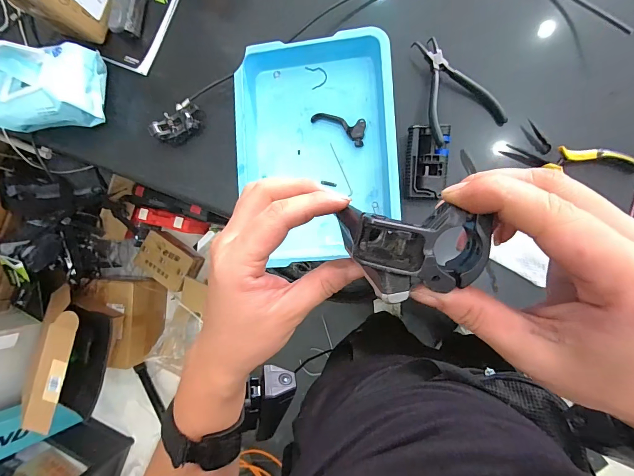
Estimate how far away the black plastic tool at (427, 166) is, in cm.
44.7
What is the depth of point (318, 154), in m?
0.451
